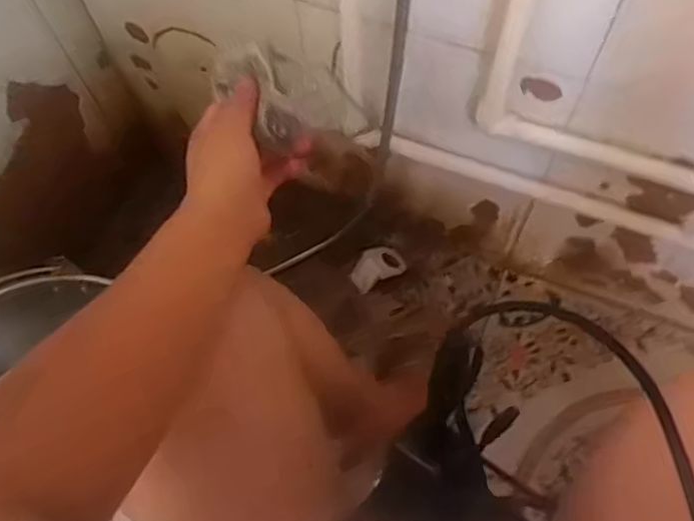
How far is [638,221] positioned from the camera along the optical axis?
703mm

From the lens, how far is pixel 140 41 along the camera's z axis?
0.804 meters

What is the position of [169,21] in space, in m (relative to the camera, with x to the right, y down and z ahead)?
(-0.210, -0.284, 0.747)

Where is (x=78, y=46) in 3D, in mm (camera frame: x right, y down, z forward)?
(-341, -272, 805)

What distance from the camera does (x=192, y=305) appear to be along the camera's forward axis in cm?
51.4

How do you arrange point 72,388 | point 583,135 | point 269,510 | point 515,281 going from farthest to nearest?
1. point 515,281
2. point 583,135
3. point 269,510
4. point 72,388

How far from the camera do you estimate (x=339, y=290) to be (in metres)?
0.907

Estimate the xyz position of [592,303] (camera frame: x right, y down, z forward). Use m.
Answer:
(0.365, 0.063, 0.897)

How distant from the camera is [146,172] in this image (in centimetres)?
94.8

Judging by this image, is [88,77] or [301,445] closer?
[301,445]

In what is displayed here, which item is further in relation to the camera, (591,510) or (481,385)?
(481,385)

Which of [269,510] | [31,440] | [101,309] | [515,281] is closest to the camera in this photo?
[31,440]

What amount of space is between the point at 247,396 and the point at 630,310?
60.9cm

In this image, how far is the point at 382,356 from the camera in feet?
2.915

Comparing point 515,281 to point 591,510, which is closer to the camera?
point 591,510

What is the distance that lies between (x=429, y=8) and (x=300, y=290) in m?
0.432

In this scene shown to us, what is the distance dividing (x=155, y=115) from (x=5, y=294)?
41.8 centimetres

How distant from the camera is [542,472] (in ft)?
2.611

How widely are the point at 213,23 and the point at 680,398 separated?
62.1 centimetres

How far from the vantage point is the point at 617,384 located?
84.9 centimetres

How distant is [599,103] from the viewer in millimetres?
592

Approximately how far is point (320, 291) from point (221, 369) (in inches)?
14.13

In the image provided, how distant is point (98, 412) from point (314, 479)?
0.276m
